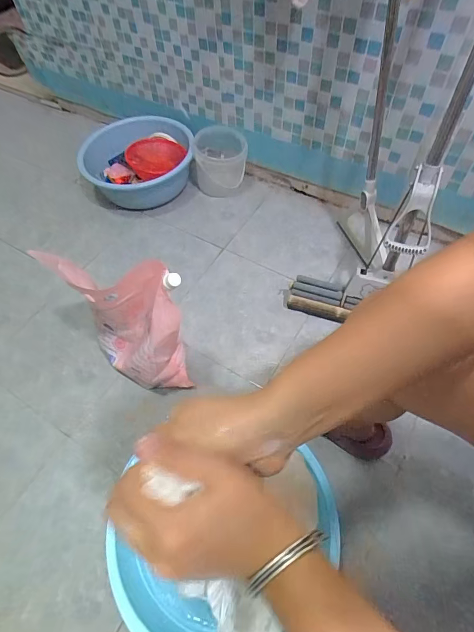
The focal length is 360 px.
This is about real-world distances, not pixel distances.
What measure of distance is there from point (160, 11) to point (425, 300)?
1164 millimetres

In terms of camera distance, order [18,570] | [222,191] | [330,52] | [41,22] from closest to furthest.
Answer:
1. [18,570]
2. [330,52]
3. [222,191]
4. [41,22]

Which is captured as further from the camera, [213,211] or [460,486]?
[213,211]

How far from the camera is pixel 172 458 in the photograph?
0.23 metres

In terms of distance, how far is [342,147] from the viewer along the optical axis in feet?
3.21

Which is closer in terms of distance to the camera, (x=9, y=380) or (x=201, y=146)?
(x=9, y=380)

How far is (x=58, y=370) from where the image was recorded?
0.84 meters

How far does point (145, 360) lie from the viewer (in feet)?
2.25

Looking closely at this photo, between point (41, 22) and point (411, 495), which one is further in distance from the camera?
point (41, 22)

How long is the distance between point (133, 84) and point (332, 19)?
29.33 inches

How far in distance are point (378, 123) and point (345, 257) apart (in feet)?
1.07

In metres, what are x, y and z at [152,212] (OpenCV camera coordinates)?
(-0.270, -0.330, 1.143)

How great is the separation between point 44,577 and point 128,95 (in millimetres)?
1392

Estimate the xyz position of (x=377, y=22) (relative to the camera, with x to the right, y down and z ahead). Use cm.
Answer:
(28.7, -59.7, 73.0)

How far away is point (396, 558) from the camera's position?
24.81 inches

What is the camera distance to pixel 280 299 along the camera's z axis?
0.92m

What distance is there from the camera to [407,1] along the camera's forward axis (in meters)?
0.63

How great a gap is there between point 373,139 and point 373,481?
760 millimetres

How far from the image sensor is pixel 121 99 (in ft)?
4.26

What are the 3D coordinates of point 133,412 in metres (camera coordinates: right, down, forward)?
(-0.224, 0.209, 0.779)

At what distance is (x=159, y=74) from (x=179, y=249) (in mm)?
574

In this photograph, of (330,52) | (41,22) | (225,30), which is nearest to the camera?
(330,52)

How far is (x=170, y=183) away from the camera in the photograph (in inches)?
42.61
